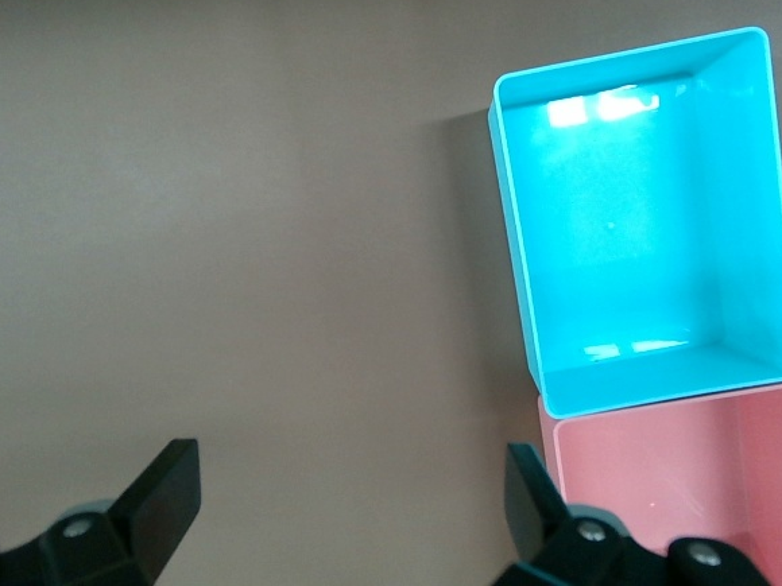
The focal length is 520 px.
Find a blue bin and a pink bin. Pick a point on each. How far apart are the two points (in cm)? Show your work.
Blue bin: pixel (638, 155), depth ≈ 57.0 cm
Pink bin: pixel (719, 465), depth ≈ 59.9 cm
Offset in the image plane ≈ 37.0 cm
Depth offset = 59.9 - 57.0 = 2.9 cm
Total distance = √(offset in the image plane² + depth offset²) = √(37.0² + 2.9²) = 37.1 cm
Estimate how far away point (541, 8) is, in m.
0.557
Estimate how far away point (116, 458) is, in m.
0.617
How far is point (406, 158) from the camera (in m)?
0.576
